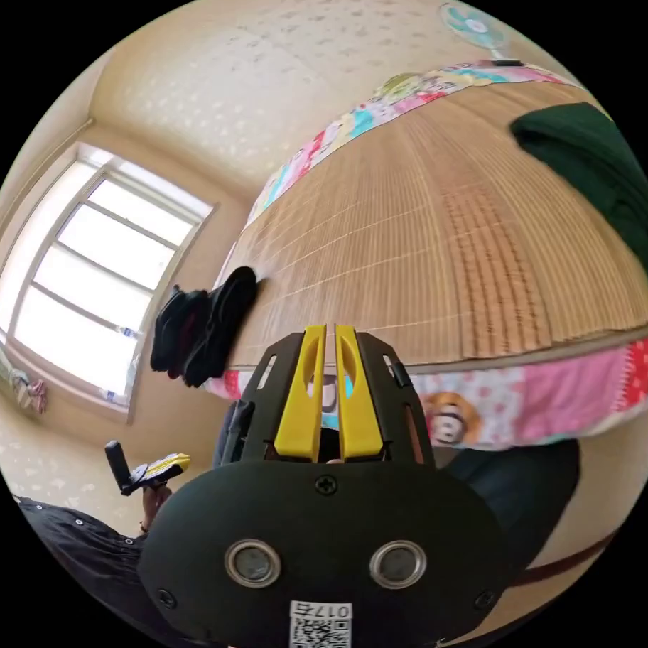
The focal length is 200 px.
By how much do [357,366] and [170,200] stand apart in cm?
196.4

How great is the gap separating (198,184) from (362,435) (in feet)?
6.389

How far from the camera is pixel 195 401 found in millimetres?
1162

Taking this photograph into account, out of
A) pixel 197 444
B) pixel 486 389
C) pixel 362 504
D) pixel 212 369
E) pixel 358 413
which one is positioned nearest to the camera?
pixel 362 504

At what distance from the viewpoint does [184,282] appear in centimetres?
118.0

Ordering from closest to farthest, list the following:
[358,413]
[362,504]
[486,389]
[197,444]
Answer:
[362,504]
[358,413]
[486,389]
[197,444]

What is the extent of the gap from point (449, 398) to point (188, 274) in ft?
5.074

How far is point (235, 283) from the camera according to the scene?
1.453ft

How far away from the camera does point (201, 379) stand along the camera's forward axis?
1.499 ft

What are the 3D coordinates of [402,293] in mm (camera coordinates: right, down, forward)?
(80, -31, 194)

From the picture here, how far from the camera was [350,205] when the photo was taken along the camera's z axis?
1.080ft

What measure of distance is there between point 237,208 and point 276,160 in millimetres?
541

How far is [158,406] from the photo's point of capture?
991 millimetres

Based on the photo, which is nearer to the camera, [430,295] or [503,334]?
[503,334]

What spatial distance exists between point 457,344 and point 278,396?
0.140 m

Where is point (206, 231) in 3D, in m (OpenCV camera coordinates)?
(-0.888, -0.702, 1.283)

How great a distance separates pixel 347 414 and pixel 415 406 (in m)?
0.027

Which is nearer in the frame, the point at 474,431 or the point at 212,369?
the point at 474,431

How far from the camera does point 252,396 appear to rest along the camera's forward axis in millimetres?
75

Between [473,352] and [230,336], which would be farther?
[230,336]

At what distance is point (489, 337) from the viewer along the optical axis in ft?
0.398

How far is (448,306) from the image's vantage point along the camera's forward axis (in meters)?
0.154

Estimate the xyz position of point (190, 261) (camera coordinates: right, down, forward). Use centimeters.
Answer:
(-94.5, -44.8, 121.0)
